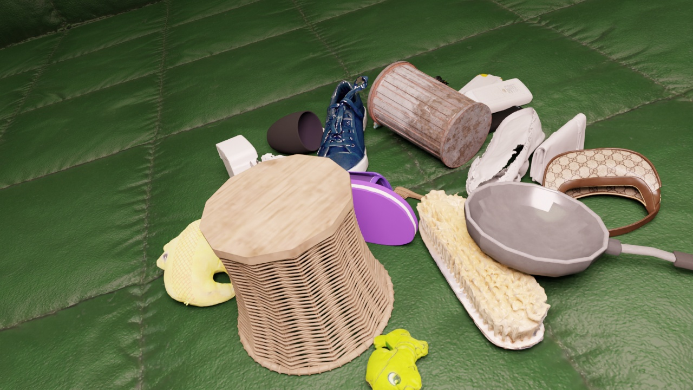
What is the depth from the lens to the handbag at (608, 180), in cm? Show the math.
Edges: (541, 184), (661, 184)
Actual size parallel to the image plane ≈ 17.5 cm
Apparent size = 661 - 541 = 120 px
Focal length ≈ 500 px
Depth = focal length * actual size / apparent size = 500 * 17.5 / 120 = 72.9 cm
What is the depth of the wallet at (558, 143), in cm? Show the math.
Edges: (529, 172), (586, 126)
Actual size parallel to the image plane ≈ 11.7 cm
Apparent size = sqrt((586 - 529)^2 + (172 - 126)^2) = 73 px
Depth = focal length * actual size / apparent size = 500 * 11.7 / 73 = 80.1 cm
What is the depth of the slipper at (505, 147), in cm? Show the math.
Edges: (532, 107), (469, 194)
Actual size parallel to the image plane ≈ 17.6 cm
Apparent size = sqrt((532 - 469)^2 + (194 - 107)^2) = 107 px
Depth = focal length * actual size / apparent size = 500 * 17.6 / 107 = 82.2 cm
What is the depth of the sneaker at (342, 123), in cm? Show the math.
Edges: (344, 80), (345, 169)
Actual size parallel to the image plane ≈ 17.5 cm
Apparent size = sqrt((345 - 344)^2 + (169 - 80)^2) = 89 px
Depth = focal length * actual size / apparent size = 500 * 17.5 / 89 = 98.3 cm
